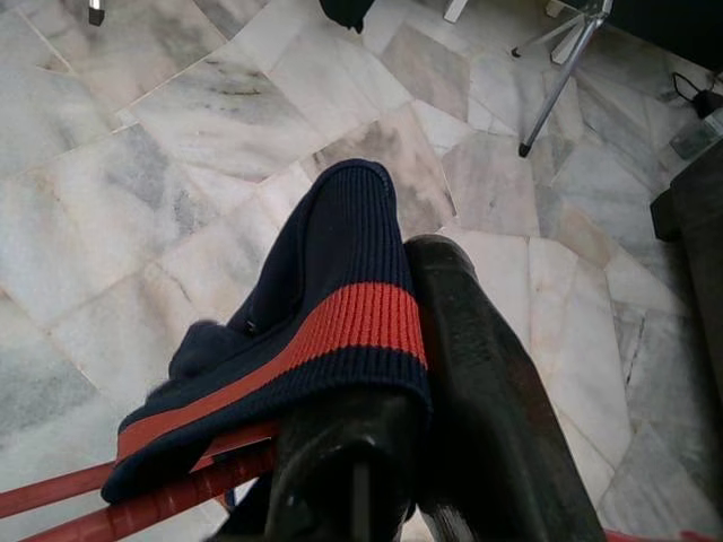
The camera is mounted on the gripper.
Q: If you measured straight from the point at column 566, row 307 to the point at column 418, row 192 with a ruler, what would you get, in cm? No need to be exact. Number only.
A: 46
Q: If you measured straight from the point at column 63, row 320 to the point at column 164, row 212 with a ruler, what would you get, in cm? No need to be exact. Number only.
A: 26
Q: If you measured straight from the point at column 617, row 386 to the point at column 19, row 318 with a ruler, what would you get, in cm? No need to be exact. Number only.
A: 123
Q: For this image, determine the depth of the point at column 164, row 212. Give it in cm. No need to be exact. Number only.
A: 89
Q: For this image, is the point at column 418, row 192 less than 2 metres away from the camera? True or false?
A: true
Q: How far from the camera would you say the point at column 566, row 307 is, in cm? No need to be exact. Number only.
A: 112
